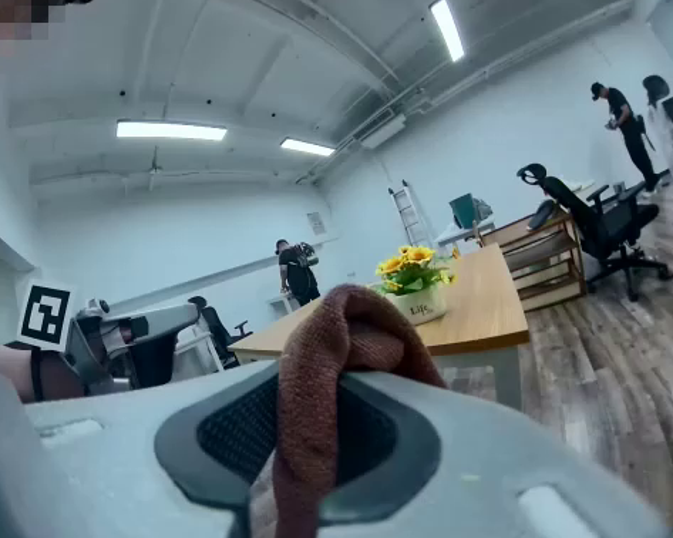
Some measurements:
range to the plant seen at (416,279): 50 cm.
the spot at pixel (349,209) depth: 517 cm.
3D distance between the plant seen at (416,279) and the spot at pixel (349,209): 489 cm.
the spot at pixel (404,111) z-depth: 335 cm.
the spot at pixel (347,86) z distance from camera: 287 cm.
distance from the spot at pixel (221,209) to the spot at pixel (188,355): 237 cm.
